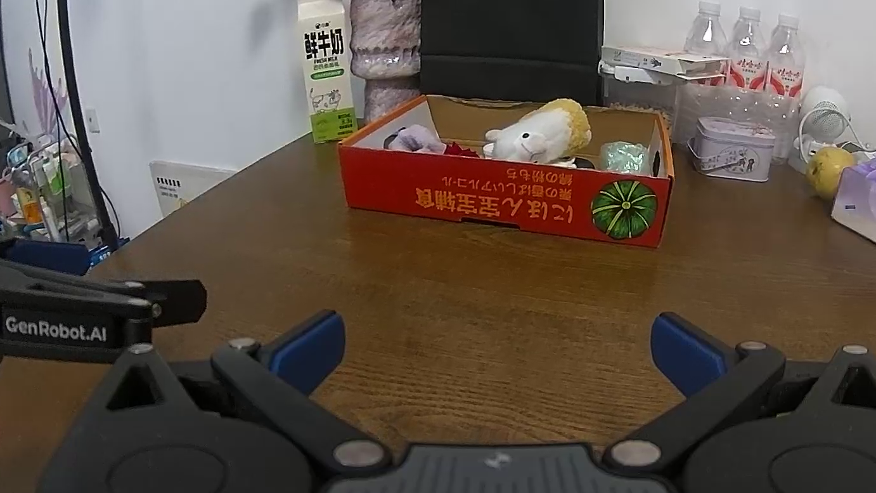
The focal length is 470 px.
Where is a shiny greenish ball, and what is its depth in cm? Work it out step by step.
Pixel: (624, 156)
Edge pixels: (599, 155), (649, 160)
Size in the image = √((649 - 599)² + (160 - 155)²) = 50 px
Physical size ≈ 5.3 cm
Distance = focal length · physical size / size in the image = 470 · 5.3 / 50 = 49.8 cm
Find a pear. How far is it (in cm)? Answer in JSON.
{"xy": [828, 170], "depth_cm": 47.5}
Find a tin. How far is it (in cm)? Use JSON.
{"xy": [733, 150], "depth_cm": 54.5}
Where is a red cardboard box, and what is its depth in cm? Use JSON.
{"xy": [505, 200], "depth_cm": 42.8}
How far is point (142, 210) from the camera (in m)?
1.220
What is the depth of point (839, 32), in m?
0.541
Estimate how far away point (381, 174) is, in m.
0.451
